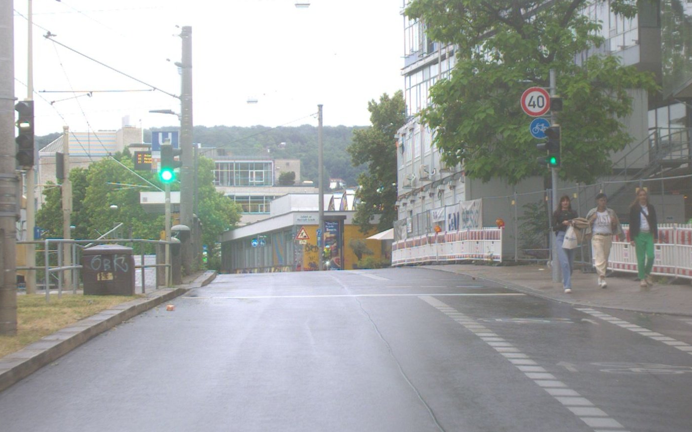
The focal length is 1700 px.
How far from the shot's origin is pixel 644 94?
4823 cm

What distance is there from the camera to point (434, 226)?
65.2 metres

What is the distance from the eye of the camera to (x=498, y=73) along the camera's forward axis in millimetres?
49526

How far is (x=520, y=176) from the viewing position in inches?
2151

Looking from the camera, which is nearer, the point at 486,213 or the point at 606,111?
the point at 606,111

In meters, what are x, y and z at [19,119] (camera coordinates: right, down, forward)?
(-3.38, -0.99, 17.61)

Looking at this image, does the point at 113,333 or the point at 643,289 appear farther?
the point at 643,289

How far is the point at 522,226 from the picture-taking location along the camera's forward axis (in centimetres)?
5459

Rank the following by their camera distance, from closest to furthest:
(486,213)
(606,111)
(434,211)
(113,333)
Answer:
(113,333)
(606,111)
(486,213)
(434,211)

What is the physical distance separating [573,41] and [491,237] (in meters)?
6.36

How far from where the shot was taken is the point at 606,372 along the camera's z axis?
16.4 metres

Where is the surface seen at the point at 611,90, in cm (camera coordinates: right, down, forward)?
(774, -364, 4942)

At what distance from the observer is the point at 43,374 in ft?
47.4

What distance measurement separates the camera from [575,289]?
1212 inches

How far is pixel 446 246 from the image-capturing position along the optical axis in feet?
199

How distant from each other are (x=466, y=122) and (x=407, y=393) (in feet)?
119

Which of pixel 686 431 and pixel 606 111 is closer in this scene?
pixel 686 431

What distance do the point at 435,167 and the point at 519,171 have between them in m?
10.3

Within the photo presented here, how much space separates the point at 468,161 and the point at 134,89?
37.4 ft

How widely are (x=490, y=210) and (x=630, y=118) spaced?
243 inches

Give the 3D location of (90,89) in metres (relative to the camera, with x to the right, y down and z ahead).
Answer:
(-6.82, -3.36, 45.40)

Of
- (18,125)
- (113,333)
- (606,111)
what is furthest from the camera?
(606,111)

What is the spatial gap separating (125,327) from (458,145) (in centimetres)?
3260
